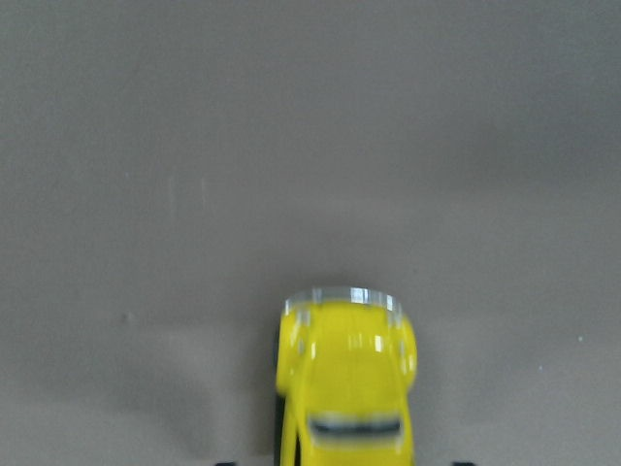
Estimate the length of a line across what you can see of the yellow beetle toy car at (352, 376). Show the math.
Actual span ≈ 5.1 cm
Edge pixels: (276, 376), (414, 376)
Apparent span = 414 - 276 = 138 px
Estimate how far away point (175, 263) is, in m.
0.181
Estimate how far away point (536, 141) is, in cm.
20.2
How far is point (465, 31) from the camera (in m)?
0.203
